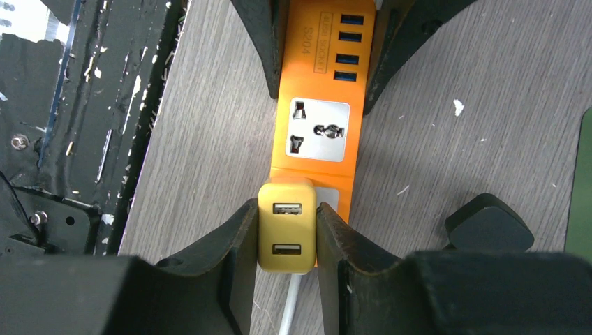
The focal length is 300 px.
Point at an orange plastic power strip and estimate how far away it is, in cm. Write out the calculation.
Location: (329, 31)
Endpoints: (277, 100), (362, 111)
Size in pixels = sqrt((362 - 277)^2 + (111 - 100)^2) = 86 px
Real size: about 4.8 cm
Depth = focal length * real size / size in pixels = 300 * 4.8 / 86 = 16.7 cm
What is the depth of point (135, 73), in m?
0.205
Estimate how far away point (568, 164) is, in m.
0.196
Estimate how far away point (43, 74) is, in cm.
20.4
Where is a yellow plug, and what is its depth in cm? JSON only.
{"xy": [286, 193], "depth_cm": 13.0}
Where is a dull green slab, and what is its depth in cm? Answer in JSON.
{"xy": [578, 241], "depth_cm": 19.2}
